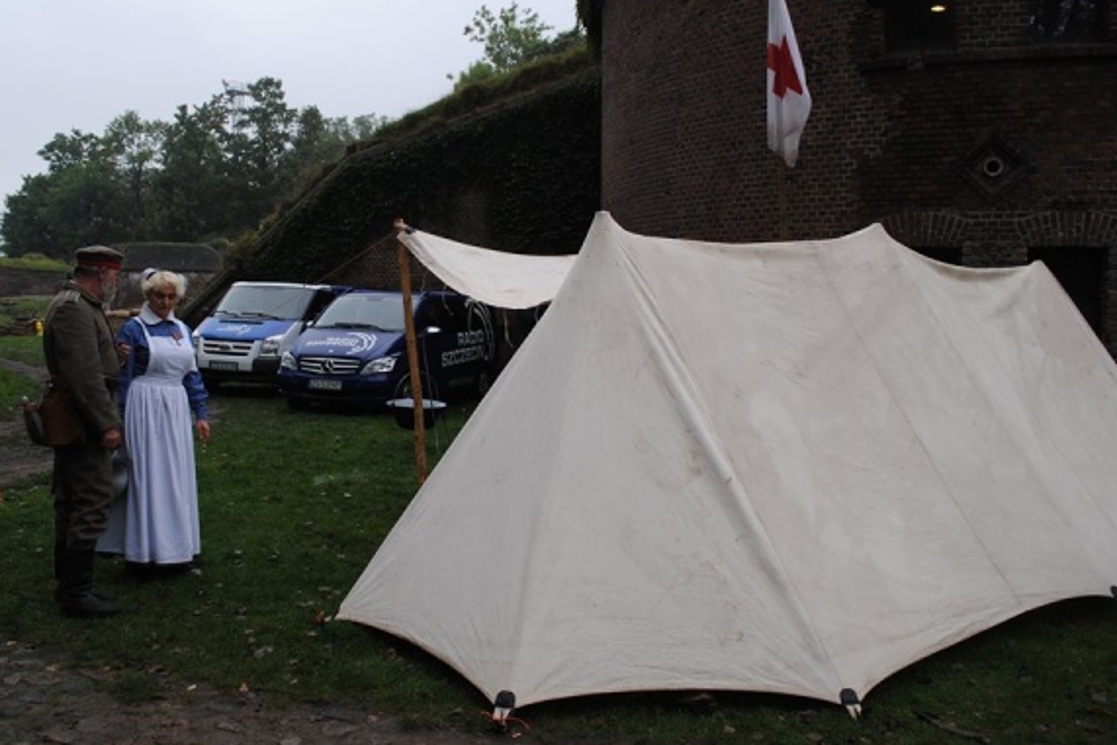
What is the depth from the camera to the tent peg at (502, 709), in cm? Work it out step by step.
Edge pixels: (505, 689), (502, 728)
Physical size parallel to the image plane: about 15.4 cm
Apparent size = sqrt((505 - 502)^2 + (728 - 689)^2) = 39 px
Focal length: about 960 px
Depth = focal length * physical size / apparent size = 960 * 15.4 / 39 = 379.1 cm
